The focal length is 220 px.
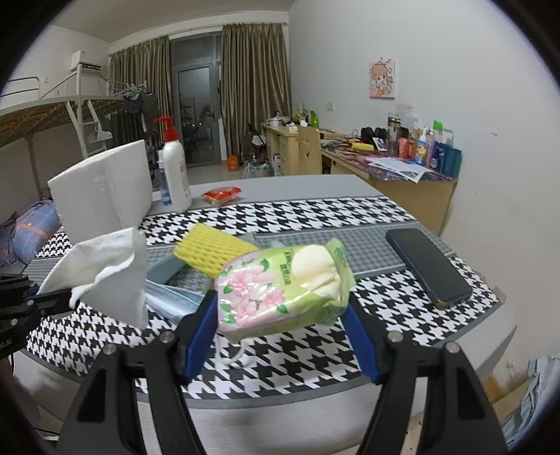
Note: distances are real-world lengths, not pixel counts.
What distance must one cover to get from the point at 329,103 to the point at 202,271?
7.764ft

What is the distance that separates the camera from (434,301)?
0.198 metres

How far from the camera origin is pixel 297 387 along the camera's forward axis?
0.143 metres

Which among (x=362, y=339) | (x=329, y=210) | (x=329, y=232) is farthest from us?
(x=329, y=210)

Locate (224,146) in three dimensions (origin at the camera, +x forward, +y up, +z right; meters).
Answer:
(3.574, 1.679, -1.018)

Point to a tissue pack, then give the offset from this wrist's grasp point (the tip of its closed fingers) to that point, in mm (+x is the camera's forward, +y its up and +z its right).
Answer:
[283,284], offset (-18, 13, 1)

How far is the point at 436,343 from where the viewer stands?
159 mm

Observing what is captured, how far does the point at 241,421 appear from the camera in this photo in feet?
0.384

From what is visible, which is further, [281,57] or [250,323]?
[281,57]

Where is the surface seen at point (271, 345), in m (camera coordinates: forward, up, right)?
(0.179, -0.098, -0.008)

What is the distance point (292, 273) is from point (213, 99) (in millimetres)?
4098

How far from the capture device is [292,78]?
2.912 m

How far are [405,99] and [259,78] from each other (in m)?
2.985

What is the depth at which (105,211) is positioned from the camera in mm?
276

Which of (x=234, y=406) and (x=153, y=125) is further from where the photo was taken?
(x=153, y=125)

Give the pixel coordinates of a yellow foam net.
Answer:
(213, 248)

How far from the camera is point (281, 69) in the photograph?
9.526ft

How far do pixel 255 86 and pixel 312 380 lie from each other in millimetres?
3981

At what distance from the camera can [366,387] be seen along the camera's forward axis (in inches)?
5.41
